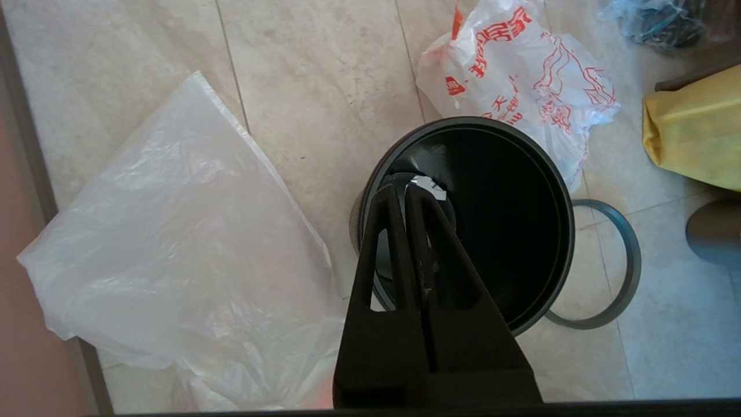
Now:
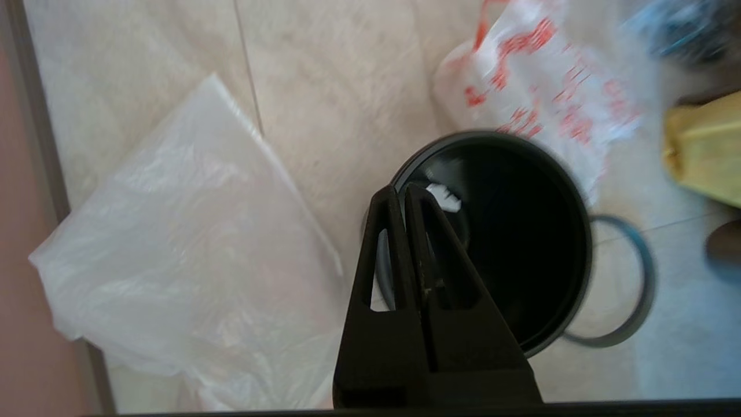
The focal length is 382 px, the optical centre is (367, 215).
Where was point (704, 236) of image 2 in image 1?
[685, 217]
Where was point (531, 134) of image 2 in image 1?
[513, 121]
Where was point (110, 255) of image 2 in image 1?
[99, 252]
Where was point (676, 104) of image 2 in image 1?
[654, 89]
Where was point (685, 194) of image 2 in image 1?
[666, 177]
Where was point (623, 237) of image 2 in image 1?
[608, 221]
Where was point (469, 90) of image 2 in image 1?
[449, 80]
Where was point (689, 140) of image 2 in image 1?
[667, 124]
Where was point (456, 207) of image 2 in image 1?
[442, 197]
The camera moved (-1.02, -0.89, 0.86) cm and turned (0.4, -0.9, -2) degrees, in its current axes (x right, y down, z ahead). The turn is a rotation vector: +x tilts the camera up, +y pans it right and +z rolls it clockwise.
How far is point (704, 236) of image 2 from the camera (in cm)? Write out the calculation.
In image 1: (685, 217)
Lens distortion: small
Corrected for the turn = (685, 217) rotated by (-0.4, 0.9, 2) degrees = (695, 231)
Shift in x = 695 - 704 = -9 px, too small to triangulate
Depth by eye: about 77.1 cm
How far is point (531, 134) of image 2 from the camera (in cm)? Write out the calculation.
In image 1: (513, 121)
Lens distortion: small
Corrected for the turn = (513, 121) rotated by (-0.4, 0.9, 2) degrees = (523, 129)
Shift in x = 523 - 531 = -8 px, too small to triangulate
Depth by eye: about 56.6 cm
